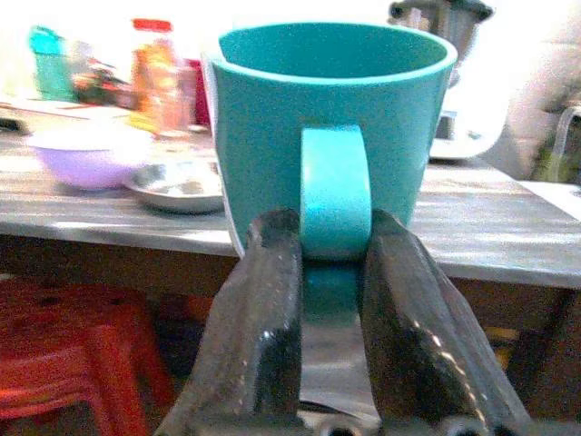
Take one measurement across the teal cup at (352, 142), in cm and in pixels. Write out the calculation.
Real span: about 6.4 cm
Endpoints: (213, 133), (429, 148)
Span in the image = sqrt((429 - 213)^2 + (148 - 133)^2) = 217 px
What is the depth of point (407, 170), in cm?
10.5
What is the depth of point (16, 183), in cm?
49.9
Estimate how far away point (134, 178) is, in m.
0.46
